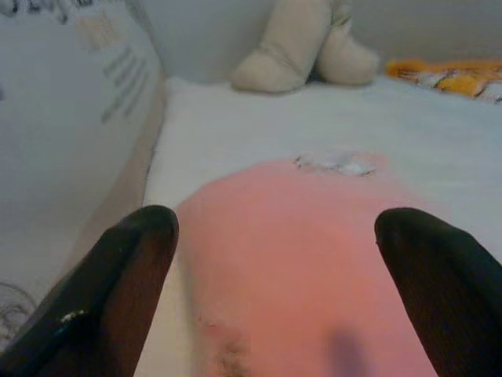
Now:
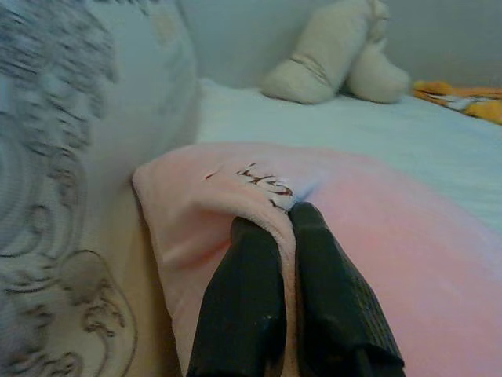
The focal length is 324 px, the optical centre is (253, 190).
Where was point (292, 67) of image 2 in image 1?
[258, 58]
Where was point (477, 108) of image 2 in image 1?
[449, 83]
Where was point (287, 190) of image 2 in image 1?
moved
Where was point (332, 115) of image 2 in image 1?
[299, 103]
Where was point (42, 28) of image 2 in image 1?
out of view
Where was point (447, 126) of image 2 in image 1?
[418, 104]
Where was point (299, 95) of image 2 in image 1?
[266, 86]
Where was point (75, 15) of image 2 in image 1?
out of view
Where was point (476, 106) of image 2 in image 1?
[448, 81]
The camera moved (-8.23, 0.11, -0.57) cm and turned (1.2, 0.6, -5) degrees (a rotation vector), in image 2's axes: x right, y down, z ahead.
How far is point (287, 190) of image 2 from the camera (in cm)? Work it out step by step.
Match in image 1: it moved, so can't triangulate
Depth ≈ 9.8 cm
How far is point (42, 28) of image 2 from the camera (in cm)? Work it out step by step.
Match in image 1: out of view, so can't triangulate
Depth ≈ 19.5 cm
